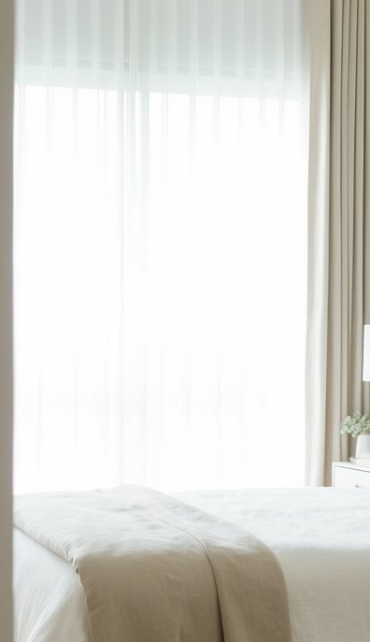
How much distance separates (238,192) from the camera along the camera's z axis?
5489 millimetres

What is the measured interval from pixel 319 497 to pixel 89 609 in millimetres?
1451

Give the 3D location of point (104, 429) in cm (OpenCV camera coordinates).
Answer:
(-36, 49, 524)

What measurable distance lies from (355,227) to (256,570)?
2937 millimetres

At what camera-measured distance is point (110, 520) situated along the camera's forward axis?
3397 mm

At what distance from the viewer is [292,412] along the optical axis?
18.2 ft

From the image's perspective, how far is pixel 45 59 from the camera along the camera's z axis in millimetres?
5190

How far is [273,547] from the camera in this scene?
3.12m

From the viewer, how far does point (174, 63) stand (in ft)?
17.7

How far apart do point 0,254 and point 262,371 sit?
461 cm

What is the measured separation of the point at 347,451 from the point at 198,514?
2.18 meters

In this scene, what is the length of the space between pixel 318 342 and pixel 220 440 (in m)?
0.66

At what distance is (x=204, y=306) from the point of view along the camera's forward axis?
213 inches

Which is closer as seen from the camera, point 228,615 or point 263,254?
point 228,615

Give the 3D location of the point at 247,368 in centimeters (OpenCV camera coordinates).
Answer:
(30, 23, 548)

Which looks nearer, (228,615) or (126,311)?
(228,615)

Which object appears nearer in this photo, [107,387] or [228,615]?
[228,615]

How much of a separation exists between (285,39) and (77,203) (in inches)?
52.8

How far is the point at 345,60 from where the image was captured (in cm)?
559

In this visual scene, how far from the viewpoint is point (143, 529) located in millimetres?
3241

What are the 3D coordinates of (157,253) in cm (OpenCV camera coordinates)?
(-13, -31, 536)
